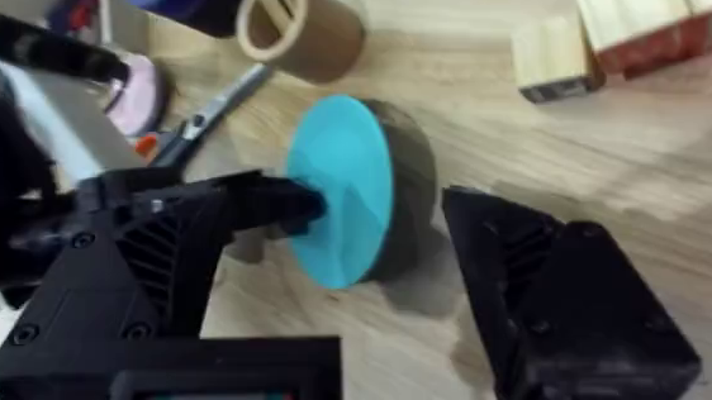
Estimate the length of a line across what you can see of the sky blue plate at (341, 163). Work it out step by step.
True span: about 11.1 cm
Edge pixels: (334, 96), (348, 286)
Apparent span = sqrt((348 - 334)^2 + (286 - 96)^2) = 191 px
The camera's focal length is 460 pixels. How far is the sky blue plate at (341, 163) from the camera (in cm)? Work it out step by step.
Depth = focal length * true span / apparent span = 460 * 11.1 / 191 = 26.7 cm
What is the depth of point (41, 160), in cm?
29.1
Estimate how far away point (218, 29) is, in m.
0.383
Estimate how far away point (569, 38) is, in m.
0.201
